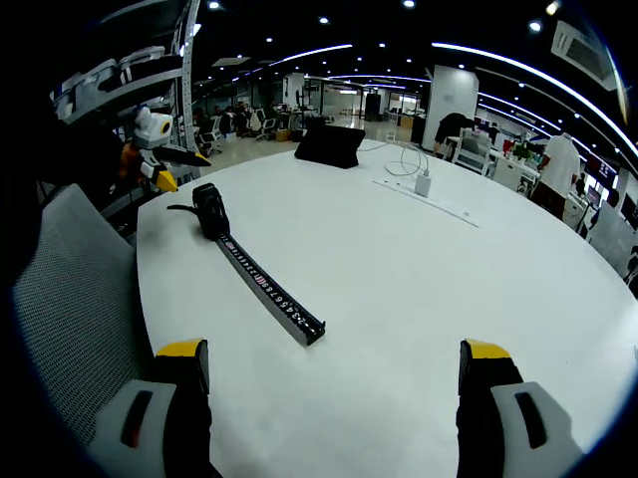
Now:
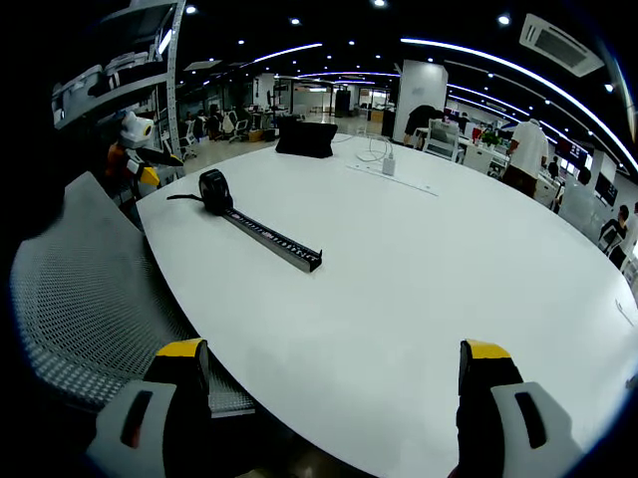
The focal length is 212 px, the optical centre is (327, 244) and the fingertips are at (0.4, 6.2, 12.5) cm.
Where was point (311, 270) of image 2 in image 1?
[309, 343]
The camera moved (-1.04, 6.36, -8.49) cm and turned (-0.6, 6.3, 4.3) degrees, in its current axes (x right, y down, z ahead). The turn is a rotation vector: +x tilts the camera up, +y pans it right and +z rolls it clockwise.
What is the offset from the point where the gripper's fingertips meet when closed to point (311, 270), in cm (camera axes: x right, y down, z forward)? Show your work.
Same point in image 1: (309, 343)
Lens distortion: too large to triangulate
Depth: about 28.0 cm
Right of the camera = (x - centre x) * depth / focal length = (311 - 327) * 28.0 / 212 = -2.1 cm
Down from the camera = (y - centre y) * depth / focal length = (270 - 244) * 28.0 / 212 = 3.4 cm
Offset = (right, down, depth) - fingertips = (-2.1, 3.4, 28.0) - (0.4, 6.2, 12.5) = (-2.5, -2.8, 15.5) cm
Between the fingers? no
